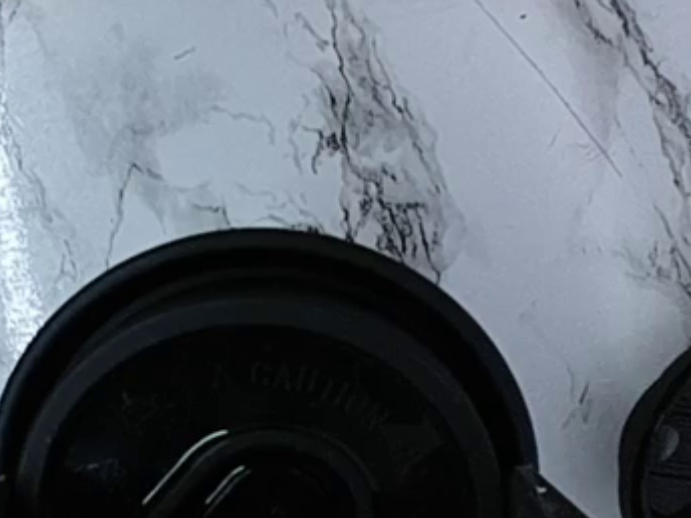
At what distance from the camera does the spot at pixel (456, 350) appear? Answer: I'd estimate 10.4 centimeters.
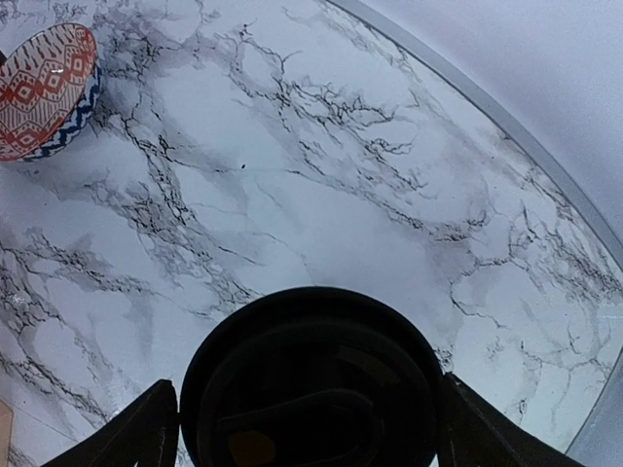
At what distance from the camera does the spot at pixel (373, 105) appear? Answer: I'd estimate 23.6 centimeters.
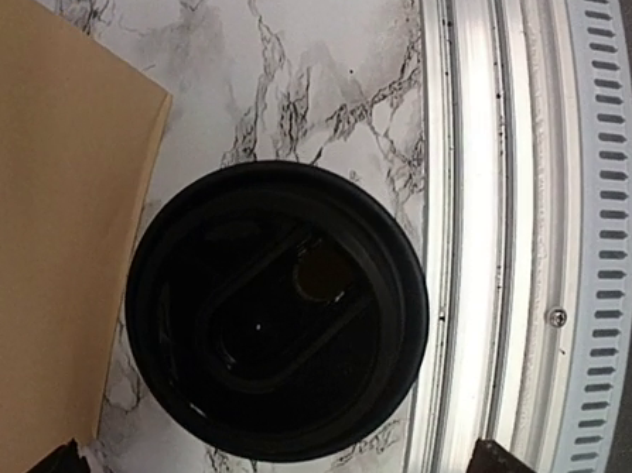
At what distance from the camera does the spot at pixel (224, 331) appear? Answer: I'd estimate 12.2 centimeters.
